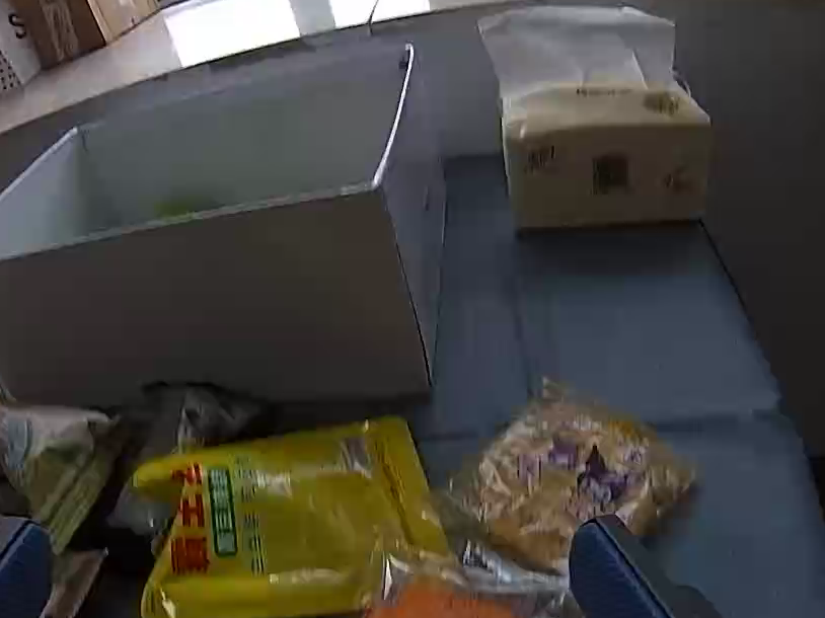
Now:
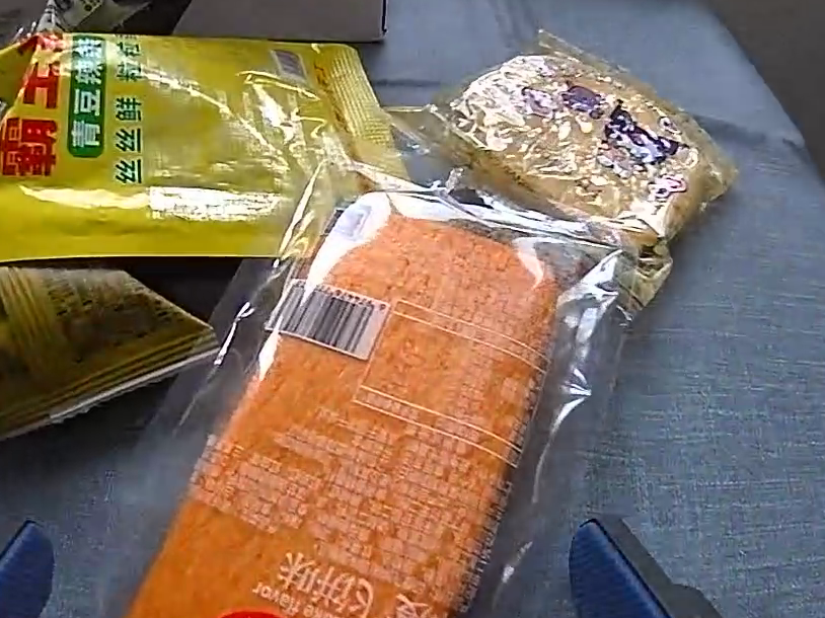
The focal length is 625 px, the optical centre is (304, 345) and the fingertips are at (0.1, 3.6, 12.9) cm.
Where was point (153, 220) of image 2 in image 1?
[274, 595]
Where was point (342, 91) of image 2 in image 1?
[395, 471]
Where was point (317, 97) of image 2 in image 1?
[378, 480]
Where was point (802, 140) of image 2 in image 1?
[776, 400]
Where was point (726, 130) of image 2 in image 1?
[698, 424]
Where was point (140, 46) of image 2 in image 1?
[251, 465]
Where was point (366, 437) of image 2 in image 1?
out of view
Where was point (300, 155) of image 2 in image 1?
[364, 536]
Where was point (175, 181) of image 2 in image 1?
[286, 568]
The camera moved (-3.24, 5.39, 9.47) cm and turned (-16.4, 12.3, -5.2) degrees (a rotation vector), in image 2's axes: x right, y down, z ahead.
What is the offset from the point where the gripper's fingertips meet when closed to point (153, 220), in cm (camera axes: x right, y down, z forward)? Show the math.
Same point in image 1: (274, 595)
Lens distortion: too large to triangulate
Depth ~ 13.6 cm
Right of the camera = (x - centre x) * depth / focal length = (153 - 304) * 13.6 / 625 = -3.3 cm
Down from the camera = (y - centre y) * depth / focal length = (220 - 345) * 13.6 / 625 = -2.7 cm
Offset = (right, down, depth) - fingertips = (-3.3, -2.7, 13.6) - (0.1, 3.6, 12.9) = (-3.4, -6.3, 0.7) cm
Between the fingers? no
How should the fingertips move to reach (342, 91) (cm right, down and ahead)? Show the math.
Same point in image 1: (395, 471)
Lens distortion: too large to triangulate
Depth ~ 18.5 cm
Right of the camera ~ 1.2 cm
Down from the camera ~ -8.0 cm
Offset = (right, down, depth) - fingertips = (1.2, -8.0, 18.5) - (0.1, 3.6, 12.9) = (1.1, -11.6, 5.6) cm
Between the fingers? no
